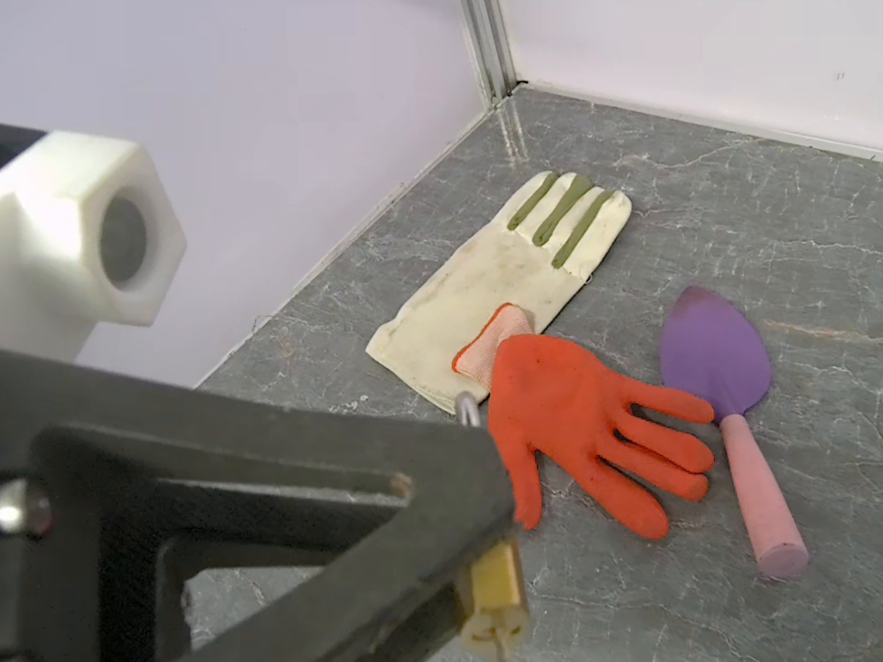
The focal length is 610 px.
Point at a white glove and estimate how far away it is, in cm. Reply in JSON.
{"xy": [528, 262], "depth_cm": 53.2}
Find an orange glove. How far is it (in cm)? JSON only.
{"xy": [564, 401], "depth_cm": 42.4}
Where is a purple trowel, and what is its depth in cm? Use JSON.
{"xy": [714, 360], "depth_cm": 42.9}
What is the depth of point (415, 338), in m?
0.52
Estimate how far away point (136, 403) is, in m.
0.09
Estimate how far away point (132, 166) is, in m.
0.13
